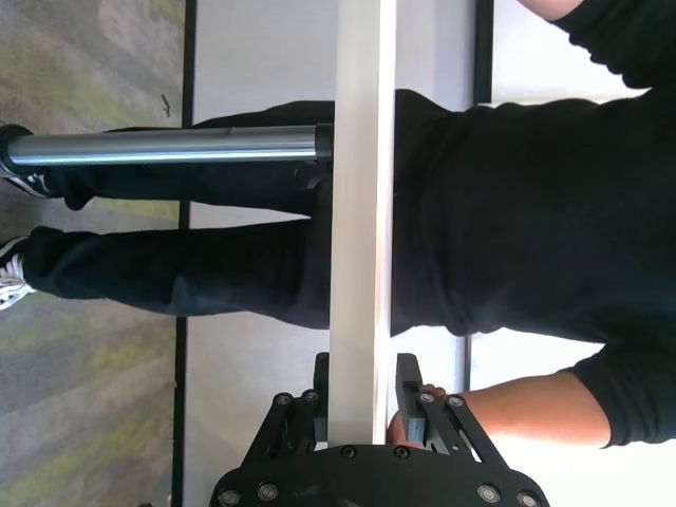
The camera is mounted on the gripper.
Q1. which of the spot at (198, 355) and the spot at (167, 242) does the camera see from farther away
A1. the spot at (198, 355)

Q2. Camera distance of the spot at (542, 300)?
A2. 53.3 cm

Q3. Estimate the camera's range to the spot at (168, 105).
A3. 136.4 cm

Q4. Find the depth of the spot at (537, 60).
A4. 126.2 cm

